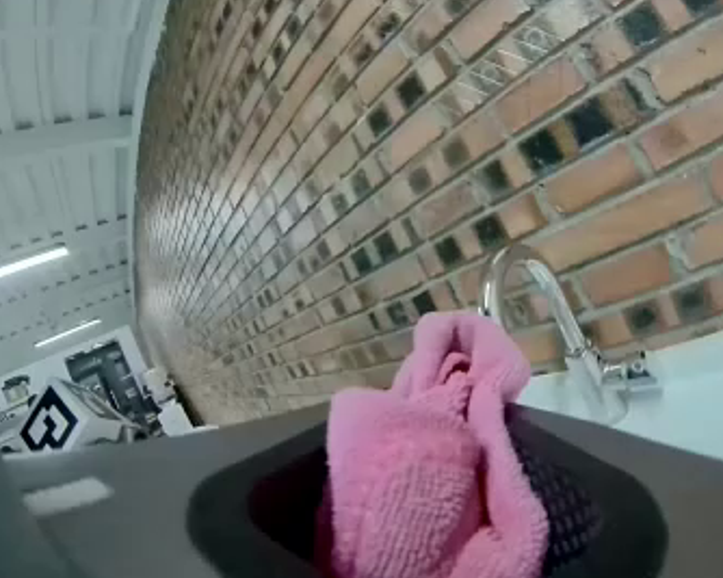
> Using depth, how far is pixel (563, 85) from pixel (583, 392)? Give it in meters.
0.37
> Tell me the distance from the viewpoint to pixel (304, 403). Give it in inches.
45
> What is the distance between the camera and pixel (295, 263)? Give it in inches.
33
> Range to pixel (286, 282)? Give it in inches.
35
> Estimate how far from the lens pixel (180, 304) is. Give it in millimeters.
2104
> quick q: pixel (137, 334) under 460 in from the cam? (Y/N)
Y
